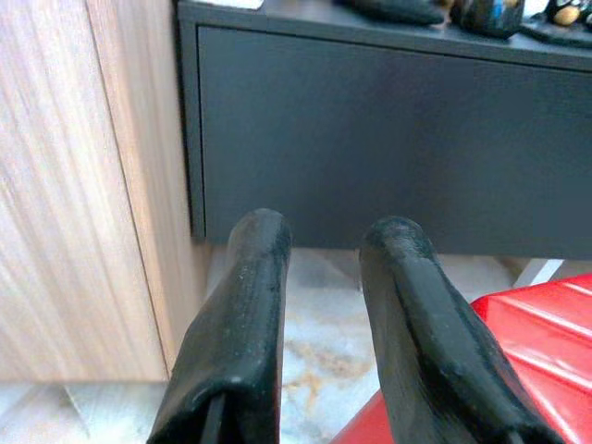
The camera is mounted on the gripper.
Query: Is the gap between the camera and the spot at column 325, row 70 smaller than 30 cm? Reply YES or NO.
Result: NO
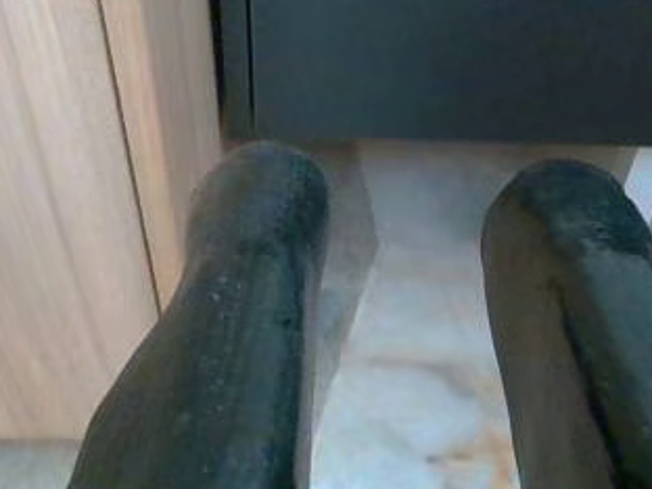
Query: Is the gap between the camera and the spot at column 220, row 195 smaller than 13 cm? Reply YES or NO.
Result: YES
